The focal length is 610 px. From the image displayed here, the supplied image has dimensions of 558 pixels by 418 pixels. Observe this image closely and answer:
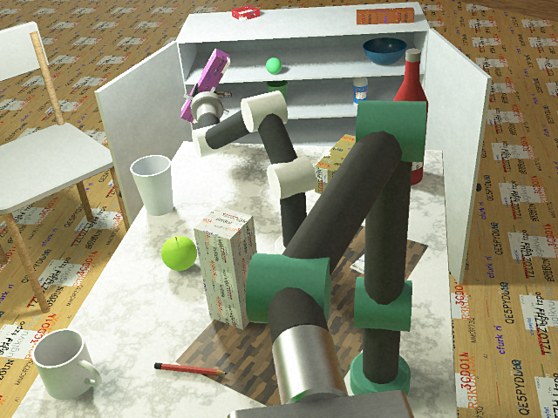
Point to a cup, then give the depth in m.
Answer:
(155, 184), 1.290 m

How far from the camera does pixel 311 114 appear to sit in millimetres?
2248

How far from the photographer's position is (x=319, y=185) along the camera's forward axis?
1364 millimetres

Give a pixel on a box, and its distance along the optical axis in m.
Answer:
[226,262], 0.973 m

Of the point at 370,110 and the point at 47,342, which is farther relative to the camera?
the point at 47,342

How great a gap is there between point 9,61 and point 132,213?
689 mm

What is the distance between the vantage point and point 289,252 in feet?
1.995

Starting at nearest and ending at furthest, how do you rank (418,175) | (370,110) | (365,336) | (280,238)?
1. (370,110)
2. (365,336)
3. (280,238)
4. (418,175)

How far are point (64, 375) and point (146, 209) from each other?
498 millimetres

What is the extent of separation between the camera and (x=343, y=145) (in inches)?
55.39

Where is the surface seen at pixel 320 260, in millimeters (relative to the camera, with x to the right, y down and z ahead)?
(40, 50, 590)

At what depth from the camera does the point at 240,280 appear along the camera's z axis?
99.9cm

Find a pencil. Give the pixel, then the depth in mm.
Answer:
(188, 369), 980 mm

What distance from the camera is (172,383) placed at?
3.184 feet

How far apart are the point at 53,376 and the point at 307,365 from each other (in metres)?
0.576

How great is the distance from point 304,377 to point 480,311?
5.511 feet

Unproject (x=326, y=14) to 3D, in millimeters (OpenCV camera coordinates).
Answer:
(172, -706, 2216)

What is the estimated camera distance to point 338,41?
235.9cm

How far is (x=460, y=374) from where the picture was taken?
182.6 centimetres

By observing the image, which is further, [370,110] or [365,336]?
[365,336]
